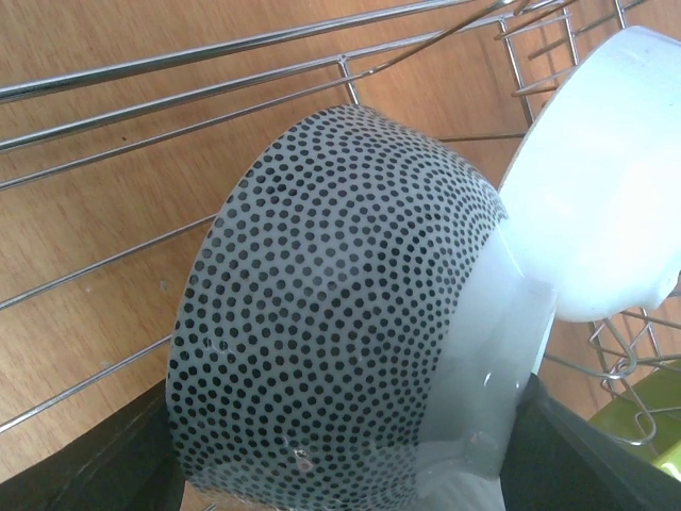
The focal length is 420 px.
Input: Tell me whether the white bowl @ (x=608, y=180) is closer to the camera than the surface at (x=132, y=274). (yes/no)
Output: yes
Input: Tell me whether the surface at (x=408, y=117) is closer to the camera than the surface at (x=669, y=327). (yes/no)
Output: yes
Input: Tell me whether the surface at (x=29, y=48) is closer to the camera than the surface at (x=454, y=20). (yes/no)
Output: yes
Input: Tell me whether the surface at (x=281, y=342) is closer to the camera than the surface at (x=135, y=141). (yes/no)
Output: yes
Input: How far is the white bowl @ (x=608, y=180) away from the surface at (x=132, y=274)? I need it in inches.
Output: Around 6.3 inches, point to point.
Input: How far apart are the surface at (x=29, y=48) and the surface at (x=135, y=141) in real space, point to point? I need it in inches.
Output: The distance is about 1.7 inches.
